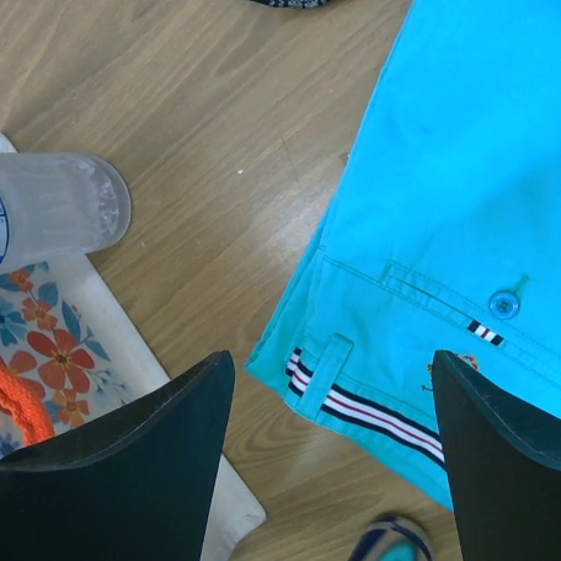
How far in front of the end effector tip, along its axis, is the beverage seen at column 28, row 208? In mm, please. Digits only. -> 117
Is it a move to the right to line the TCP up with the small can seen at column 391, row 556? Yes or no? -> yes
In this wrist-cam shot, is the beverage seen at column 28, row 208 on the left or the right side of the fingers? -> left
